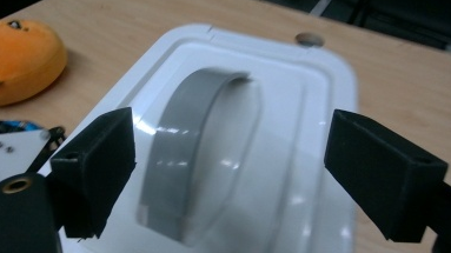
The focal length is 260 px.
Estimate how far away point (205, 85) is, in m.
0.14
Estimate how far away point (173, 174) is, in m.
0.12
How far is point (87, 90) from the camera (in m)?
0.38
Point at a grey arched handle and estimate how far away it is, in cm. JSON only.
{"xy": [165, 194], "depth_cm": 11.7}
